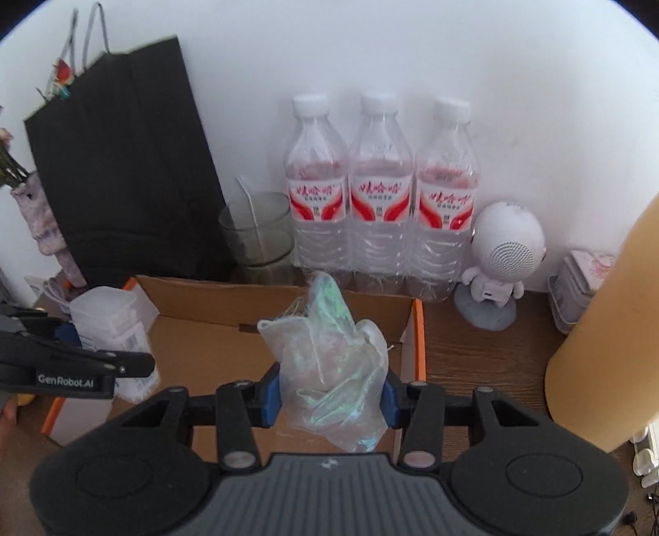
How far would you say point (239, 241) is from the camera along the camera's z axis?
315mm

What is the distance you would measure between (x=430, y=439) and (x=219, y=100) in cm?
35.8

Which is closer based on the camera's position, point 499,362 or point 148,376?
point 148,376

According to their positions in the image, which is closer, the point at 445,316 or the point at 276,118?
the point at 276,118

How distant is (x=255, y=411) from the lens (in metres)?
0.091

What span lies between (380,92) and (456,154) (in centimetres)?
9.4

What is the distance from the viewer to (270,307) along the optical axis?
12.11 inches

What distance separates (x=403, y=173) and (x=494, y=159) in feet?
0.355

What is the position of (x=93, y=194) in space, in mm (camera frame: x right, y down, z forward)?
(-275, -119, 260)

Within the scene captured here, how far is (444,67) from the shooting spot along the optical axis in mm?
208

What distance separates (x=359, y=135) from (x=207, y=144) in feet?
0.617

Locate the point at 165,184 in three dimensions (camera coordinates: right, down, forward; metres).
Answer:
(-0.168, -0.114, 0.264)

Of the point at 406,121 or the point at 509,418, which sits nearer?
the point at 509,418

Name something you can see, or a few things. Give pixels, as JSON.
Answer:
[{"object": "crinkly clear bag", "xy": [335, 363]}]

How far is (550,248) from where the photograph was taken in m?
0.312

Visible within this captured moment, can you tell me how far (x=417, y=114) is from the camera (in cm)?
24.8

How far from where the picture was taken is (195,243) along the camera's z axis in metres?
0.330

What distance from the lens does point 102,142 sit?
207 millimetres
